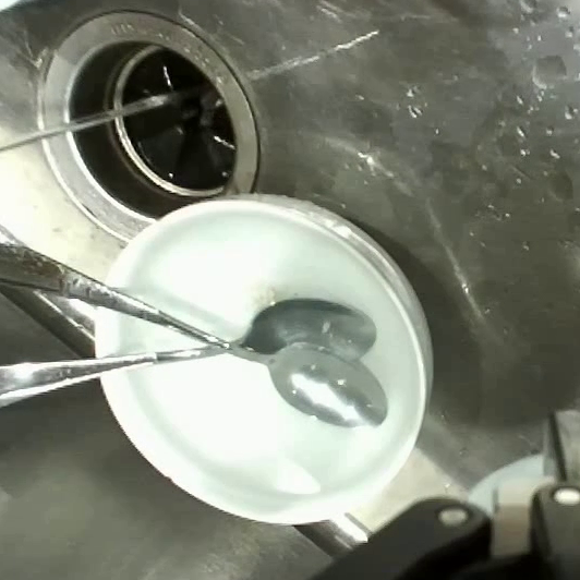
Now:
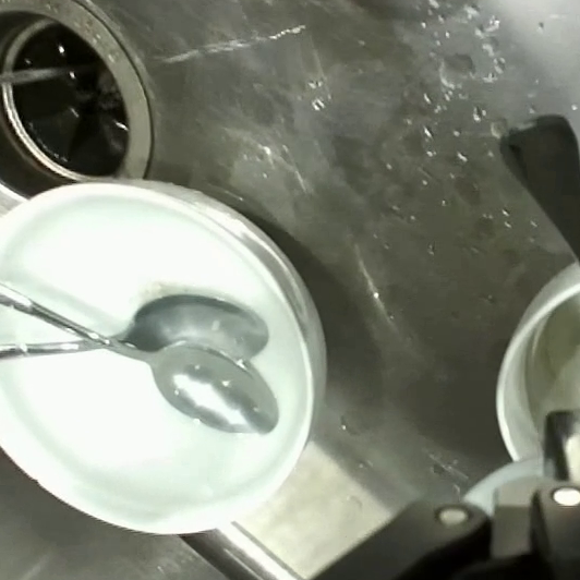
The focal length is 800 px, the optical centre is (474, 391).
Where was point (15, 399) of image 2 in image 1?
[147, 403]
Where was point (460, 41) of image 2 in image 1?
[551, 44]
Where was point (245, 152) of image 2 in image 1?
[347, 161]
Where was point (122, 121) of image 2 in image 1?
[225, 137]
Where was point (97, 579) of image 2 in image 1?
[220, 567]
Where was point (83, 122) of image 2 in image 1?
[187, 139]
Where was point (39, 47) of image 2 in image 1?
[146, 71]
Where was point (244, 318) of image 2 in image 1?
[354, 319]
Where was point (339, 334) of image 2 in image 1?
[438, 329]
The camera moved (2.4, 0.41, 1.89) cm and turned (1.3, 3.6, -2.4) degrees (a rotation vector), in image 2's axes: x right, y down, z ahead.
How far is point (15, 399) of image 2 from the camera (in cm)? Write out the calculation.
Match in image 1: (147, 403)
Lens distortion: small
Corrected for the turn = (147, 403) rotated by (-1.3, -3.6, 2.4) degrees = (86, 407)
Disparity in x = 86 - 15 = 71 px
Pixels from centre = 86 - 474 = -388 px
Depth = (focal length * move right - pixels from centre * move ahead) / disparity = (800 * 2.4 - (-388) * 1.89) / 71 = (1920 - (-733.32)) / 71 = 2653.32 / 71 = 37.4 cm
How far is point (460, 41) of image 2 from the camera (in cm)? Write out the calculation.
Match in image 1: (551, 44)
Lens distortion: small
Corrected for the turn = (551, 44) rotated by (-1.3, -3.6, 2.4) degrees = (514, 69)
Disparity in x = 514 - 460 = 54 px
Pixels from centre = 514 - 474 = 40 px
Depth = (focal length * move right - pixels from centre * move ahead) / disparity = (800 * 2.4 - 40 * 1.89) / 54 = (1920 - 75.6) / 54 = 1844.4 / 54 = 34.2 cm
